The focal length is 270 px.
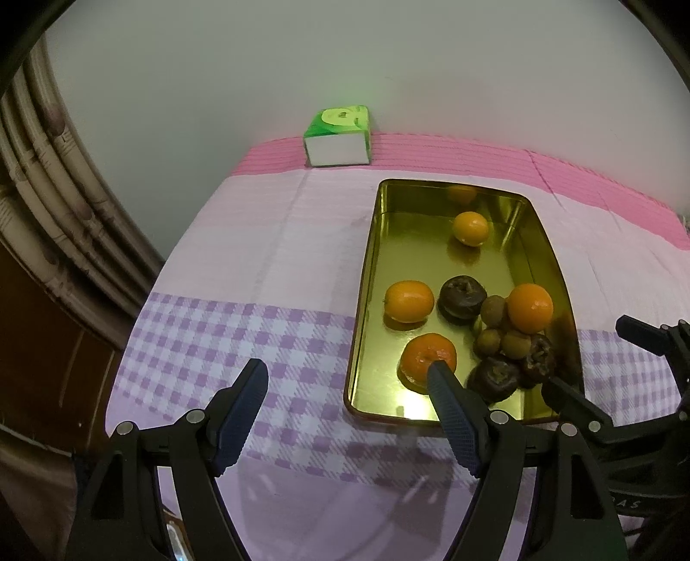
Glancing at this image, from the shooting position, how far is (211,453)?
6.0 centimetres

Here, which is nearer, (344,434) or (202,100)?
(344,434)

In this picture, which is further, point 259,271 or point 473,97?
point 473,97

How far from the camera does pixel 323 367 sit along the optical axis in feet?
0.693

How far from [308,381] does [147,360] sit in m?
0.194

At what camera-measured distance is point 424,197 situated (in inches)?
10.89

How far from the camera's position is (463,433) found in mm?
73

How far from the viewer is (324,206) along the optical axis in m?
0.327

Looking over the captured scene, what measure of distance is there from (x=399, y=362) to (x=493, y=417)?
137mm

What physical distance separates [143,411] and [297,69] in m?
0.561

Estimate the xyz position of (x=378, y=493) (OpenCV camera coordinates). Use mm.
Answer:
(24, 145, 152)

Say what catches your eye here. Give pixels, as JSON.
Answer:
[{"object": "gold metal tray", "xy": [367, 302]}, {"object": "curtain", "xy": [48, 207]}, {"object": "orange", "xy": [427, 356]}]

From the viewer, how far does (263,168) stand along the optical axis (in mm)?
416

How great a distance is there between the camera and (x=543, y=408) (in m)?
0.162

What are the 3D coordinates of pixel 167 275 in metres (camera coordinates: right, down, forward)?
(-0.236, -0.022, 0.295)

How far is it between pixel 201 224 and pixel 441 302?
0.340 meters

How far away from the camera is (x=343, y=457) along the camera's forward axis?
6.71 inches

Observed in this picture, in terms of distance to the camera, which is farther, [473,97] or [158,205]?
[158,205]
